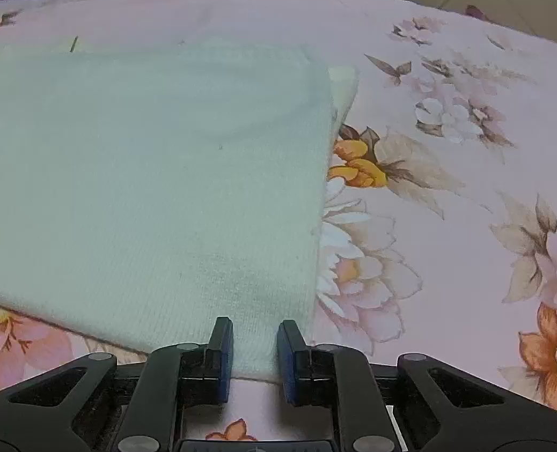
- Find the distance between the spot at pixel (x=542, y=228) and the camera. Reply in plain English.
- The distance from the camera to the spot at pixel (x=542, y=228) is 21.9 centimeters.
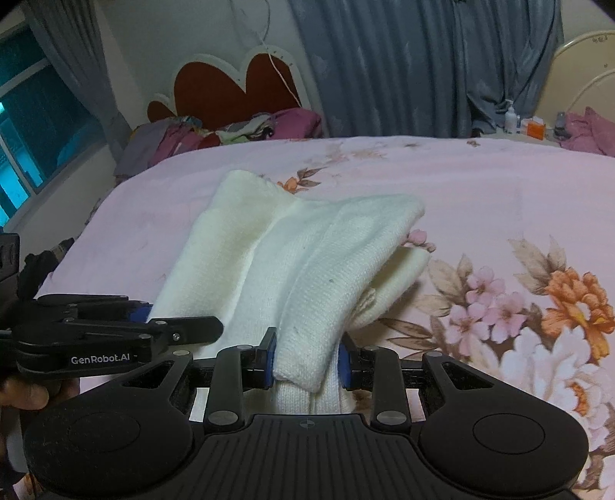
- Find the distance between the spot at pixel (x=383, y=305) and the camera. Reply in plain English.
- The distance from the camera to the spot at pixel (x=383, y=305) is 16.3 centimeters.
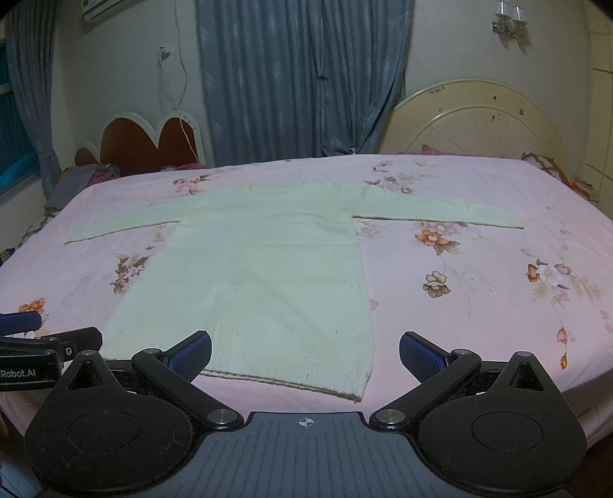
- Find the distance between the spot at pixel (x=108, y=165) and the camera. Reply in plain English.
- The distance from the camera to the spot at pixel (x=108, y=165) is 185.1 centimeters.
